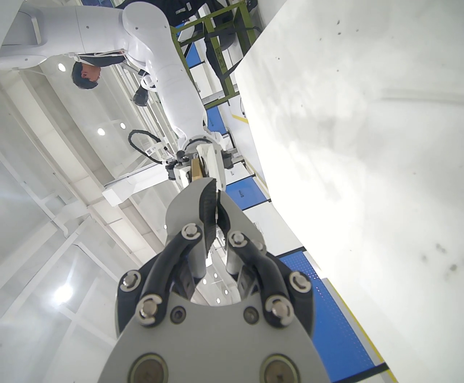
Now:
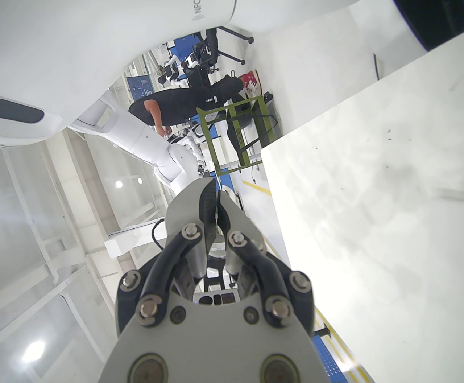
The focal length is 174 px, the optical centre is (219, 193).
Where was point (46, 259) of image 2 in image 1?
[50, 216]
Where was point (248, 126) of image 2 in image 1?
[233, 44]
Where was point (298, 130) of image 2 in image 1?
[261, 37]
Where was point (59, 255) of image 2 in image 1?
[61, 210]
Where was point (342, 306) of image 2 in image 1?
[307, 222]
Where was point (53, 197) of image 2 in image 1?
[37, 156]
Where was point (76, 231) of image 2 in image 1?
[71, 186]
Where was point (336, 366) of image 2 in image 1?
[317, 272]
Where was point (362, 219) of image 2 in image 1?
[319, 136]
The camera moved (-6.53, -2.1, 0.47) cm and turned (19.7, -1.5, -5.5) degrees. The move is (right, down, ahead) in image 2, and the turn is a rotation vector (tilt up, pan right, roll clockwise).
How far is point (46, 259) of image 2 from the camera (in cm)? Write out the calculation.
In image 1: (50, 216)
Lens distortion: too large to triangulate
Depth by eye ~ 249.4 cm
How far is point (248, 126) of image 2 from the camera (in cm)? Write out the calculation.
In image 1: (233, 44)
Lens distortion: too large to triangulate
Depth by eye ~ 267.8 cm
